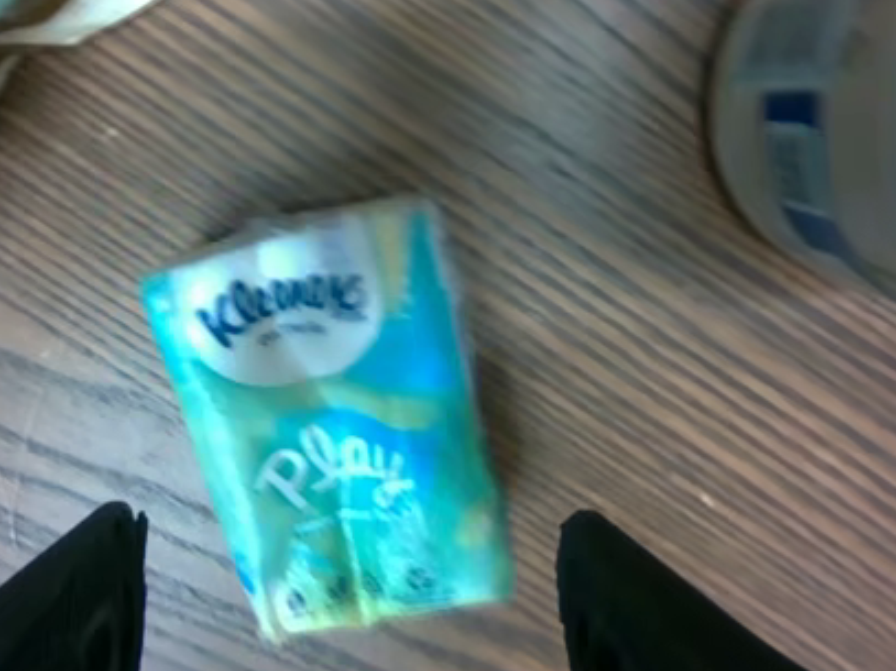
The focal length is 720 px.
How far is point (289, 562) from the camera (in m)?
0.131
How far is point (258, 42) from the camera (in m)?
0.136
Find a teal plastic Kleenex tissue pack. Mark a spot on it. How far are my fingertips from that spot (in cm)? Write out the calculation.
Where the fingertips would meet: pixel (368, 545), depth ≈ 9.5 cm
Teal plastic Kleenex tissue pack: pixel (304, 317), depth ≈ 12.1 cm
Ahead = object depth − fingertip depth = 12.1 − 9.5 = 2.6 cm
Right of the fingertips ≈ -1.1 cm
Down from the fingertips ≈ -2.9 cm
Distance = √(ahead² + right² + down²) = √(2.6² + (-1.1)² + (-2.9)²) = 4.0 cm
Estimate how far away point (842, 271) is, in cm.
10.2
